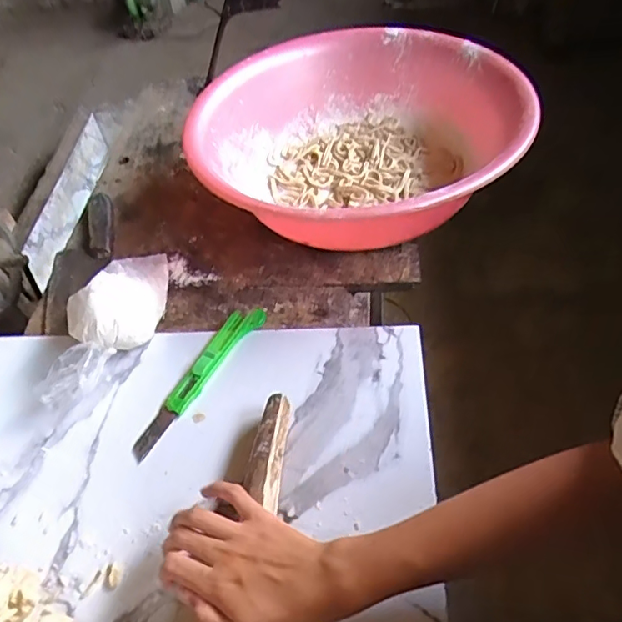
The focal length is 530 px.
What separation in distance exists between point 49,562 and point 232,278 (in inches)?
13.55

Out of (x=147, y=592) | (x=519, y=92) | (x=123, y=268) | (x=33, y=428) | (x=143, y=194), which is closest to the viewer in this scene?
(x=147, y=592)

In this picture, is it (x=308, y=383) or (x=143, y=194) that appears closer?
(x=308, y=383)

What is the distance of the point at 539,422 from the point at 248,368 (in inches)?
57.36

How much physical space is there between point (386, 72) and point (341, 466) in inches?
23.04

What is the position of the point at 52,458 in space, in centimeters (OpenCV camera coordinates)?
(-24.6, 14.1, 50.6)

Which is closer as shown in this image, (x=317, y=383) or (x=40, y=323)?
(x=317, y=383)

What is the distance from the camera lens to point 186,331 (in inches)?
23.48

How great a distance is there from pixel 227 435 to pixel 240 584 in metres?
0.17

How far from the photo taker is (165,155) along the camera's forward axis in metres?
0.82

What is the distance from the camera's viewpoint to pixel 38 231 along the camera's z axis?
183.5cm

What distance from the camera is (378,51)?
2.577ft

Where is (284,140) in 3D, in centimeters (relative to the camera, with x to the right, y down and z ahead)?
(-3.9, -25.4, 79.1)

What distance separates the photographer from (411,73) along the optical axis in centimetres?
75.8

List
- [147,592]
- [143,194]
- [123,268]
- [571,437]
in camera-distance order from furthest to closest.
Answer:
1. [571,437]
2. [143,194]
3. [123,268]
4. [147,592]

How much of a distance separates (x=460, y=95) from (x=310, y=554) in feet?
2.01

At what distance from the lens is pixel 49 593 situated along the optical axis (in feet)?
1.41

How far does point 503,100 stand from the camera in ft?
2.31

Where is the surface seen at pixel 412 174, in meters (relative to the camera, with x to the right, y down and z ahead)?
(0.135, -0.182, 0.711)

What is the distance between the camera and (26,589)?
425mm

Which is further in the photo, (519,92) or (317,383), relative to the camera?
(519,92)

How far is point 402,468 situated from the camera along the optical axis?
1.531 feet

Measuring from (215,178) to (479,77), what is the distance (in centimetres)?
37.7
